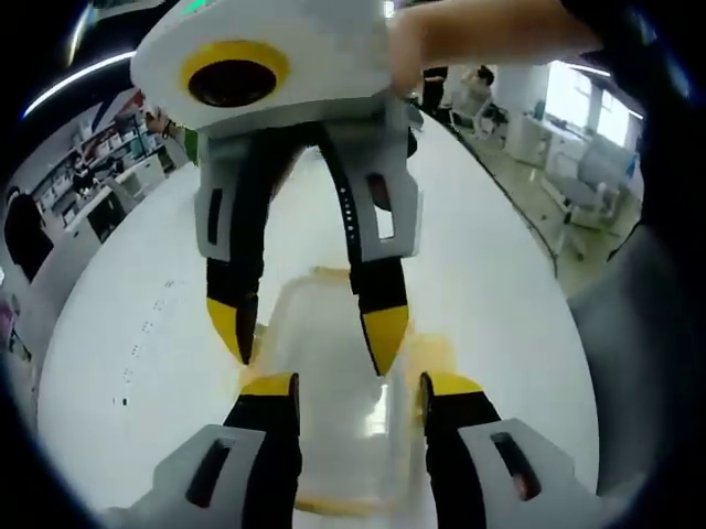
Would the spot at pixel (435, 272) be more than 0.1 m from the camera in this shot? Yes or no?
Yes.
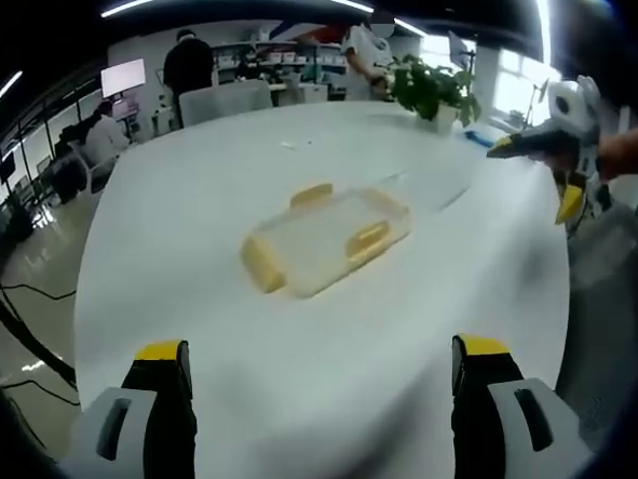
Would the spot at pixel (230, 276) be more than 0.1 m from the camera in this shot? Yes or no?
Yes.
